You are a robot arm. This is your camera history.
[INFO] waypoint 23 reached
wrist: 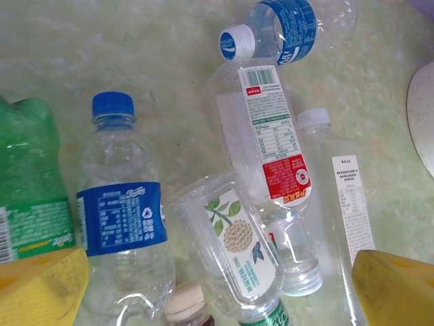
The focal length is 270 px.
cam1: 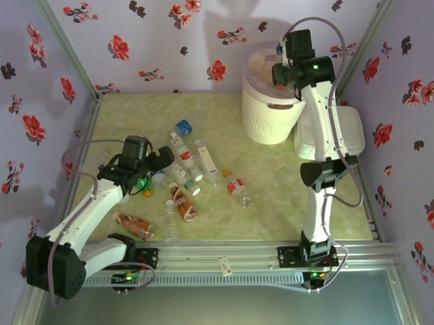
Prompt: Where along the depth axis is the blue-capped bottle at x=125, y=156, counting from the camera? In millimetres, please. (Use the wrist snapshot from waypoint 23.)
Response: 178 millimetres

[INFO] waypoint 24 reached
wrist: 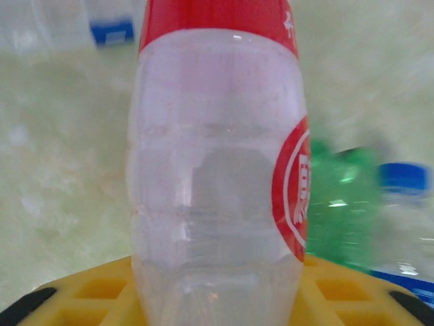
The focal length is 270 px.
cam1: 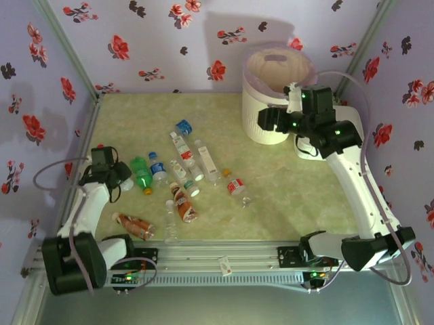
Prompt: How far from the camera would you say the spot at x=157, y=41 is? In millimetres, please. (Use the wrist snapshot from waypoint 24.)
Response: 66 millimetres

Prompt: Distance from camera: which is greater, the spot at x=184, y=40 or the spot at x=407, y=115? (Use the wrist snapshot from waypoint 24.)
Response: the spot at x=407, y=115

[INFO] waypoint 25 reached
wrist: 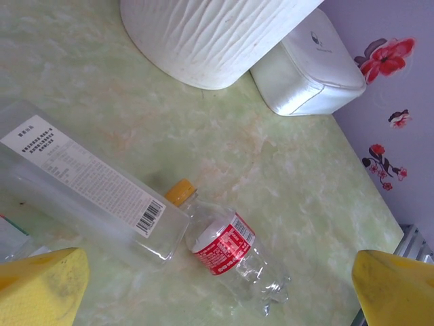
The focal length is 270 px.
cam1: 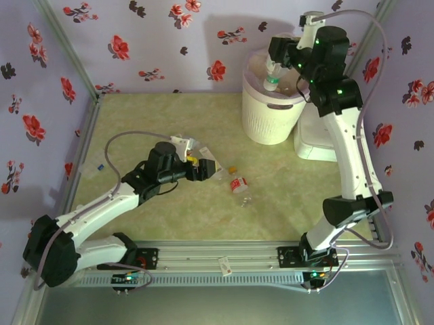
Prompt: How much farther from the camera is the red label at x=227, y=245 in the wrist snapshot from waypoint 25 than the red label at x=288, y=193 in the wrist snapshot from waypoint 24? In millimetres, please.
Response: 189 millimetres

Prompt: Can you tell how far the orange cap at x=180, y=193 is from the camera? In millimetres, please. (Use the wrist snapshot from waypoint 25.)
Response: 265 millimetres

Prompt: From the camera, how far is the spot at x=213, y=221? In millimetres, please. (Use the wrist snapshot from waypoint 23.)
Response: 186 millimetres

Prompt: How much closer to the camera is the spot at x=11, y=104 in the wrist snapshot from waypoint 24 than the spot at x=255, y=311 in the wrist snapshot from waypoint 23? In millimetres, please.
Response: 38 millimetres

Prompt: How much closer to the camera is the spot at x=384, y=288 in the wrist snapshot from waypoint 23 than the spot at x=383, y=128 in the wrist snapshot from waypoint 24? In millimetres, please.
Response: 134 millimetres

